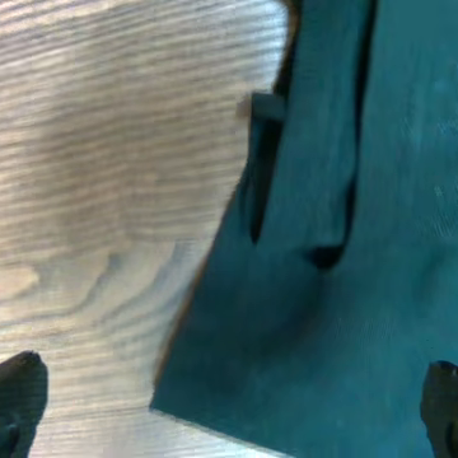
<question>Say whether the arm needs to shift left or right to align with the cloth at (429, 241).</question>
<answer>Right</answer>
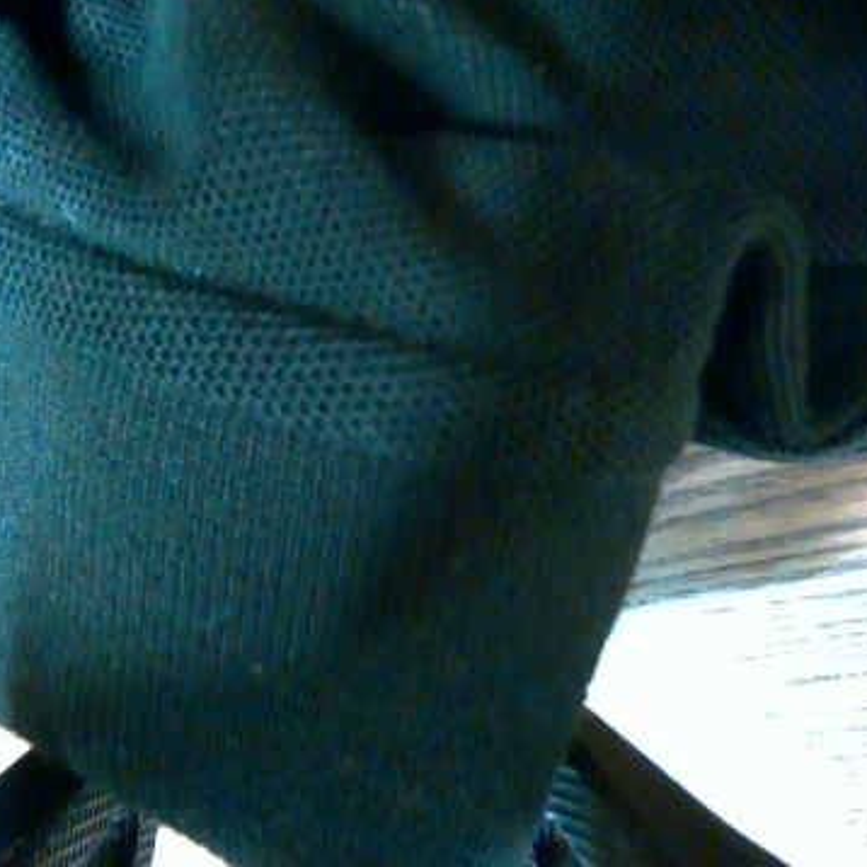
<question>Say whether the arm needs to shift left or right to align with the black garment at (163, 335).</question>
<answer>Left</answer>
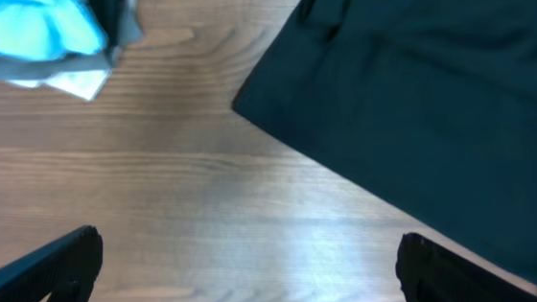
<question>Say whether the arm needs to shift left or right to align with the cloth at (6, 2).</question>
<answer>Left</answer>
